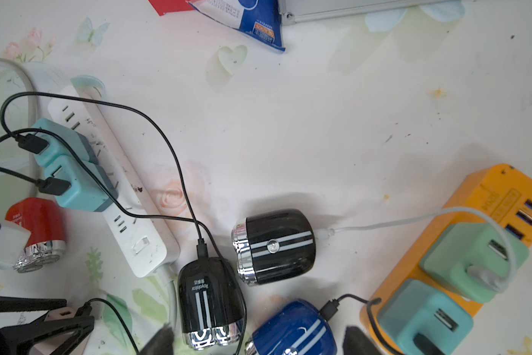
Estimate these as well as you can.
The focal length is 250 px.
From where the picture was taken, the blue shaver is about 201 millimetres away.
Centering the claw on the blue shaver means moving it 28 millimetres right and 102 millimetres down.
